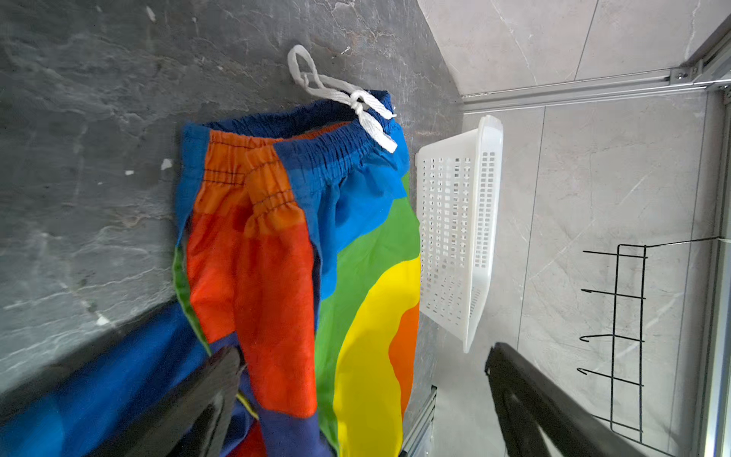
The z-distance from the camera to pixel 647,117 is 51.7 cm.
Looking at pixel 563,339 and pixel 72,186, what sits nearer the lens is pixel 72,186.
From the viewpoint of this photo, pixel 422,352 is 56.8 cm away.
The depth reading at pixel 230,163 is 12.8 cm.
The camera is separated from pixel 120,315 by 13.0 cm.
